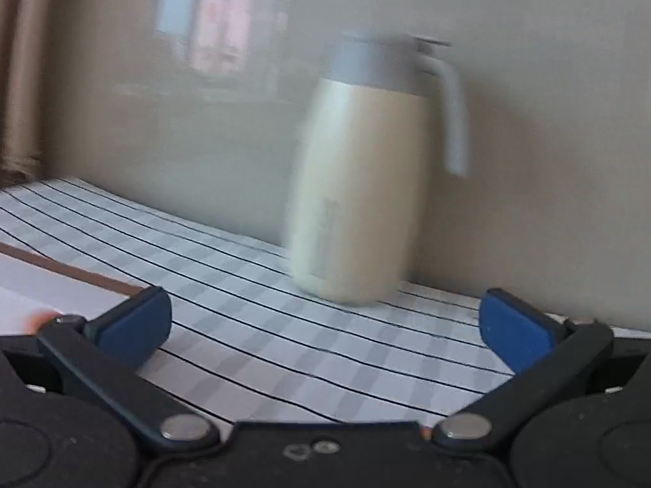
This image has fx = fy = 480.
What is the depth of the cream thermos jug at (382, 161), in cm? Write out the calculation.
Actual size ≈ 27.4 cm
Opposite edges: (352, 302), (409, 36)
Size in the image = √((409 − 352)² + (302 − 36)²) = 272 px
Distance from the camera = focal length × actual size / size in the image = 480 × 27.4 / 272 = 48.4 cm
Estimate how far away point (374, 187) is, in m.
0.459
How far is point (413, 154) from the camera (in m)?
0.474
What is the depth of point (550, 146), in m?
0.504
